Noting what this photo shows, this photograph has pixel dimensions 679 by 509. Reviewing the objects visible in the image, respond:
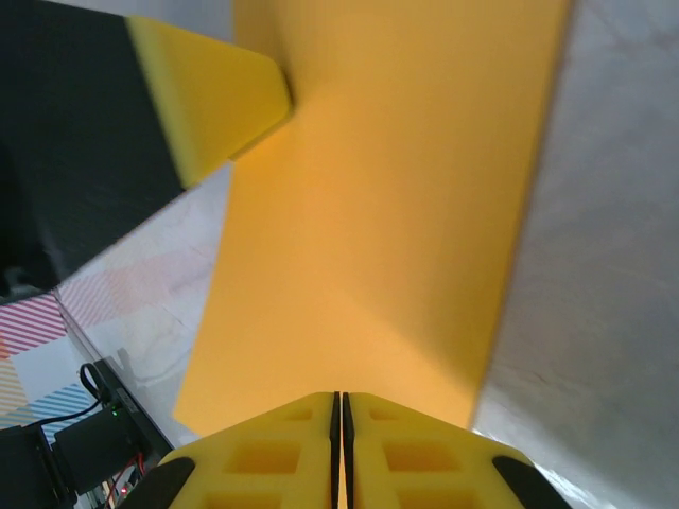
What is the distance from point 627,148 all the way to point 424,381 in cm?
7.0

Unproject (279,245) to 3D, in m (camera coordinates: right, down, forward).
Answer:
(-0.018, -0.004, 0.140)

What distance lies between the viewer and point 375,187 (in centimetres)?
10.2

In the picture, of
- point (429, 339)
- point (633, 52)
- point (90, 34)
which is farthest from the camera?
point (429, 339)

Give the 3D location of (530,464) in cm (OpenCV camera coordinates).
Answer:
(2.9, 3.1, 6.0)

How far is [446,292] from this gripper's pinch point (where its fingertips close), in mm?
36

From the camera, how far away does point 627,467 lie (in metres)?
0.08

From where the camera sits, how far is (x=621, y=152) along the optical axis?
0.208 ft

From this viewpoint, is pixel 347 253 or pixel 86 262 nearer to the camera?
pixel 86 262

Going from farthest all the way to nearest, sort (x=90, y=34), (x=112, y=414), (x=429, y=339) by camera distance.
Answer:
(x=112, y=414)
(x=429, y=339)
(x=90, y=34)

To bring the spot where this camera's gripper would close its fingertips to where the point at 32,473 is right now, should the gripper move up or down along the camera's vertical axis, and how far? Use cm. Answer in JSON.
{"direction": "down", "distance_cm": 14.2}

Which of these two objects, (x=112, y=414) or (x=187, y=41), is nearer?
(x=187, y=41)

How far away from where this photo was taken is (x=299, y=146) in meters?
0.12

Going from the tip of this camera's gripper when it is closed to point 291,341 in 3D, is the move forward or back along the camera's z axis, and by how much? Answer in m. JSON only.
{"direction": "forward", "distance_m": 0.059}

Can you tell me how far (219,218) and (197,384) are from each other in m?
0.13

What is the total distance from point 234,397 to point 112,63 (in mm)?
168

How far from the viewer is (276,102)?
0.11 m

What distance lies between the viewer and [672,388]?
2.68 inches

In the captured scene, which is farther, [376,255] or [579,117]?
[376,255]

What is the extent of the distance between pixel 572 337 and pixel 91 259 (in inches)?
3.92

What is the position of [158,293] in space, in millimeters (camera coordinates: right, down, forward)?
(-106, 22, 251)

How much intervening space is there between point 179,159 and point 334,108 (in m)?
0.04

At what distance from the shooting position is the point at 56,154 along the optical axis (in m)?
0.08

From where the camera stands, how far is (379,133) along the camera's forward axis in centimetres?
9.6

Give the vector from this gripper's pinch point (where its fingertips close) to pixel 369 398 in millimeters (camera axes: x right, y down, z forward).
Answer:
(6, -6, -8)

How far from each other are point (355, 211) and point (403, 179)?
0.060ft

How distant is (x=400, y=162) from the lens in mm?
94
